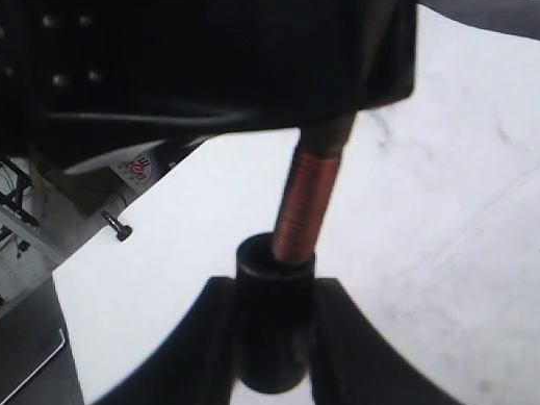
**Question:** What's the z-distance of the spot at [152, 375] from the camera?
Options: 79 mm | 141 mm
**Answer:** 79 mm

**Question:** Camera distance of the black sleeve located at [274, 335]?
Options: 213 mm | 112 mm | 59 mm
**Answer:** 112 mm

**Question:** The spot at [439, 130] or the spot at [191, 117]: which one is farther away from the camera?
Options: the spot at [439, 130] | the spot at [191, 117]
**Answer:** the spot at [439, 130]

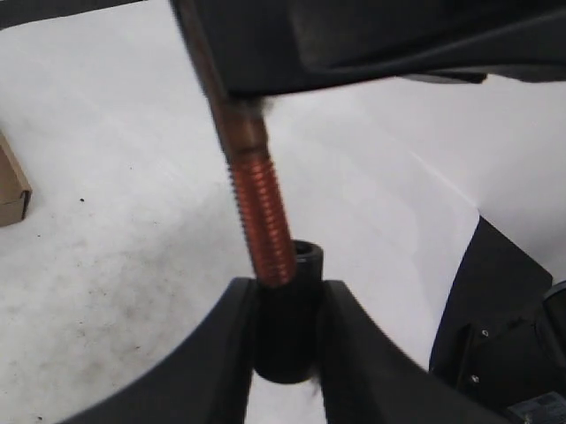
**Question:** What's the z-distance of the black sleeve located at [289, 347] from the camera?
Options: 219 mm | 110 mm | 435 mm | 866 mm
**Answer:** 110 mm

**Question:** Camera distance of the spot at [1, 222]?
Options: 188 mm | 347 mm | 102 mm | 640 mm
**Answer:** 347 mm

**Question:** The box located at [11, 190] or the spot at [334, 53]: which one is farther away from the camera?
Options: the spot at [334, 53] | the box located at [11, 190]
**Answer:** the box located at [11, 190]

